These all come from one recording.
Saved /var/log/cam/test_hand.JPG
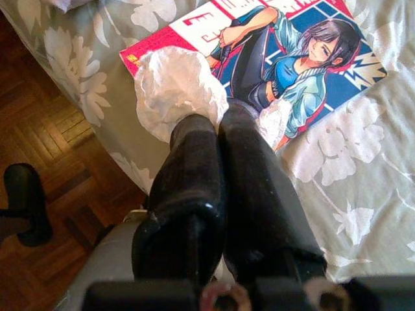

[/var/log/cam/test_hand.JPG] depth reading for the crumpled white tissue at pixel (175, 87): 94 mm
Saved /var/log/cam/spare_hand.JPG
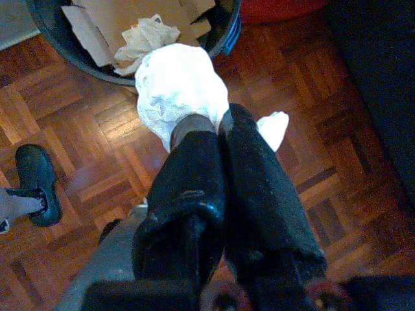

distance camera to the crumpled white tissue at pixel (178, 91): 87 mm
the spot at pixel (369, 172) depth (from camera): 689 mm
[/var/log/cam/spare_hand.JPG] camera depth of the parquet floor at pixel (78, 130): 617 mm
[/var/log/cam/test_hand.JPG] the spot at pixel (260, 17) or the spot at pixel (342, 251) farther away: the spot at pixel (342, 251)
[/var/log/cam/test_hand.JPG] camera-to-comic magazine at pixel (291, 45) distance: 220 mm
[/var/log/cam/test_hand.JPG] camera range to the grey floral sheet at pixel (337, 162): 244 mm
